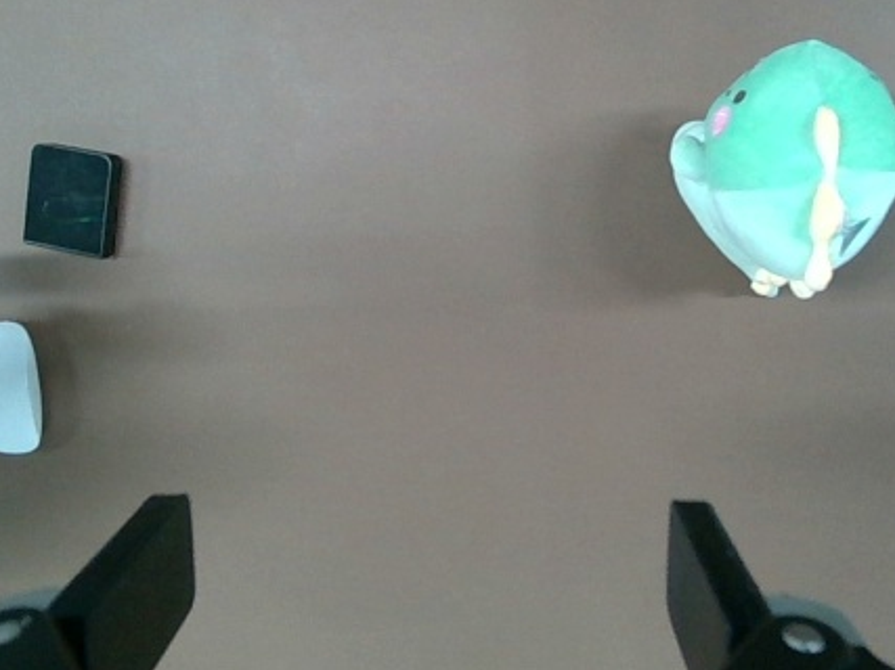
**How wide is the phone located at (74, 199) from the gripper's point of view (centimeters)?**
7.8 centimeters

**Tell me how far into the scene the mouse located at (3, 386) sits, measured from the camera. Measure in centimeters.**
66.9 centimeters

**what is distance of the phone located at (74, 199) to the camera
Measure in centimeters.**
65.6 centimeters

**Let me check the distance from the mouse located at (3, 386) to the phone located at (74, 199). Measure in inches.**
6.7 inches

